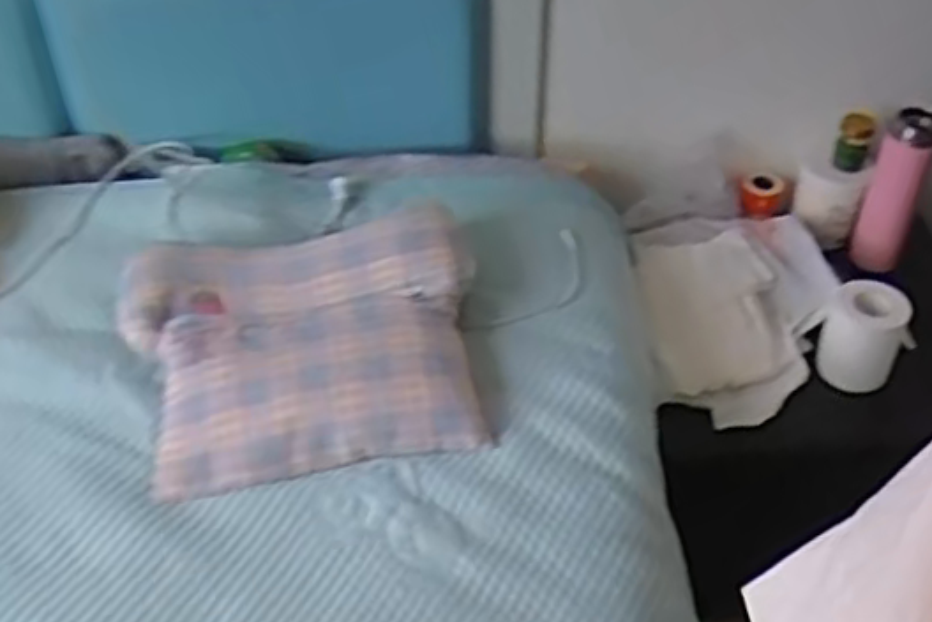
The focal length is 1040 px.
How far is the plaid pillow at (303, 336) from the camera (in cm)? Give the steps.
Opposite edges: (118, 331), (472, 268)
Physical size ≈ 34.3 cm
Size in pixels = sqrt((472 - 118)^2 + (331 - 268)^2) = 360 px
Distance = focal length * physical size / size in pixels = 1040 * 34.3 / 360 = 99.1 cm
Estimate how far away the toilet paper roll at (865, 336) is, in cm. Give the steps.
Opposite edges: (865, 279), (865, 393)
Physical size ≈ 13.1 cm
Size in pixels = 393 - 279 = 114 px
Distance = focal length * physical size / size in pixels = 1040 * 13.1 / 114 = 119.5 cm
